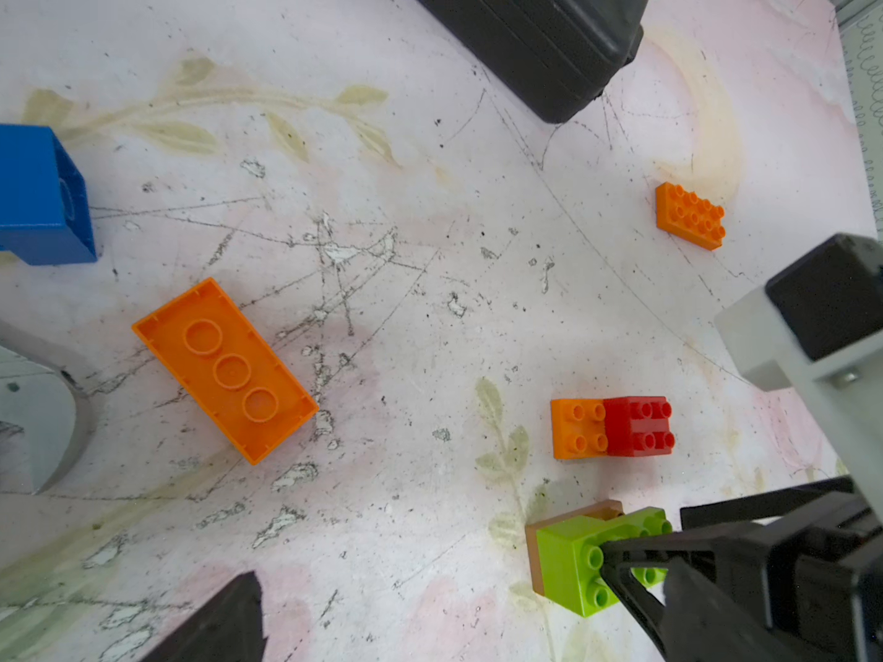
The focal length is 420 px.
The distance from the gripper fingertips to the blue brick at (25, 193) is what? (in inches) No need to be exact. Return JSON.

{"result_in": 7}

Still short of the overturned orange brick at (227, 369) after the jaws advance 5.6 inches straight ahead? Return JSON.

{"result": false}

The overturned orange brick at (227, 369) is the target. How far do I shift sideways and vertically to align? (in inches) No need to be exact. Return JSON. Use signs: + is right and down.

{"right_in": -4, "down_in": -1}

